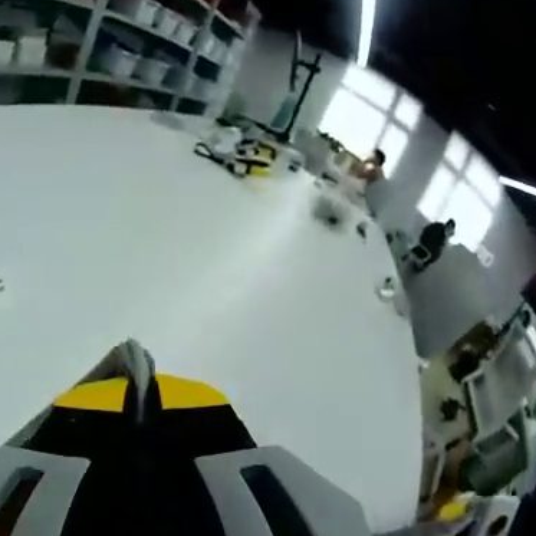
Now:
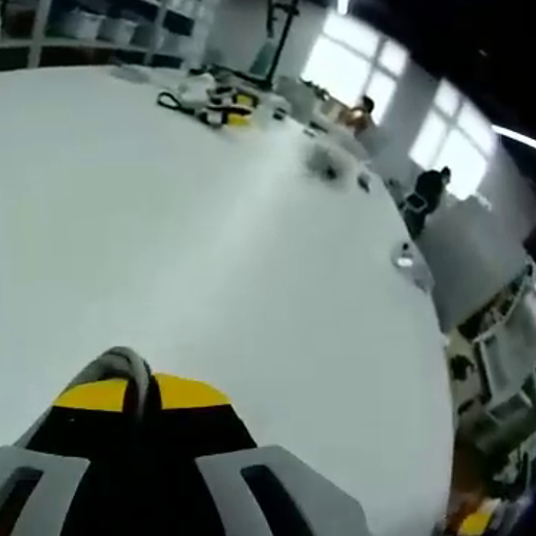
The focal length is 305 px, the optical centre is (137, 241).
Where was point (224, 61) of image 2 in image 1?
[247, 110]
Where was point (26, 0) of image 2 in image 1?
[70, 32]
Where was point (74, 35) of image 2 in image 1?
[110, 70]
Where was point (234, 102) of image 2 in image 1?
[256, 154]
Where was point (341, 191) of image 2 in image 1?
[340, 236]
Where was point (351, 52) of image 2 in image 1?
[367, 104]
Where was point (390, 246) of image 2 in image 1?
[375, 279]
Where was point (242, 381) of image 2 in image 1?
[258, 340]
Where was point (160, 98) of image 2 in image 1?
[196, 147]
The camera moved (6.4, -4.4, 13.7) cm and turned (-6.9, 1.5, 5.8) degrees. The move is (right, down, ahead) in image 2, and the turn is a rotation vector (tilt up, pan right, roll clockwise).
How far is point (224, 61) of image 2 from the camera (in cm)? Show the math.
In image 1: (247, 110)
Lens distortion: too large to triangulate
Estimated depth ≈ 433.3 cm
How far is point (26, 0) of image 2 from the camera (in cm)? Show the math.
In image 1: (70, 32)
Lens distortion: too large to triangulate
Estimated depth ≈ 187.6 cm
